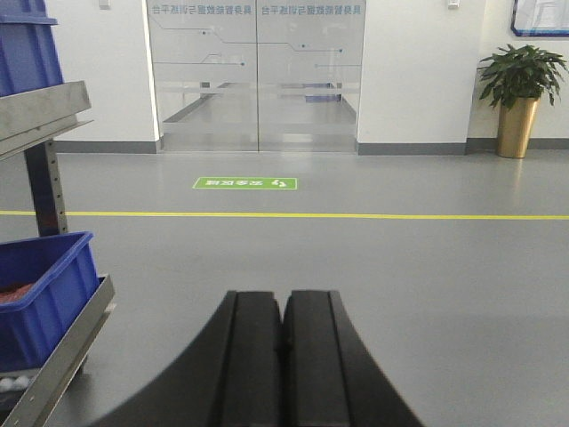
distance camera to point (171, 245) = 2.21 metres.
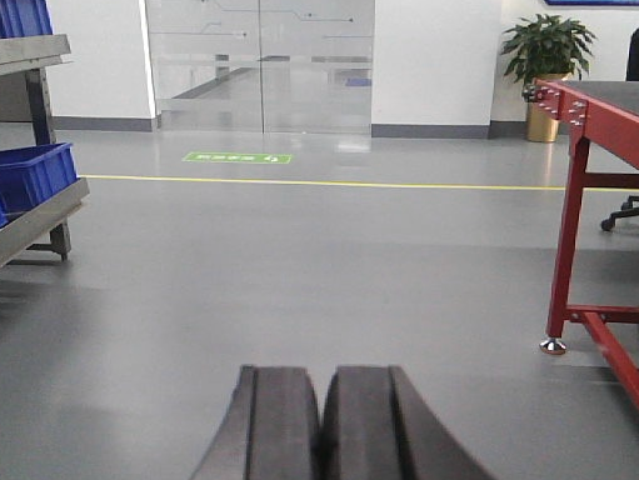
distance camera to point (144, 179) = 3.79 metres.
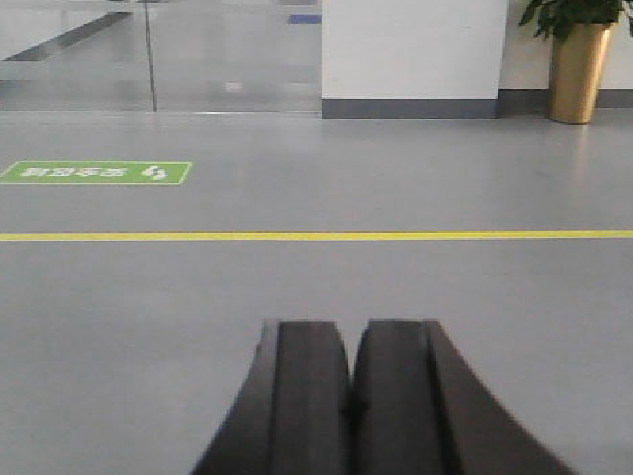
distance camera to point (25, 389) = 1.59 metres.
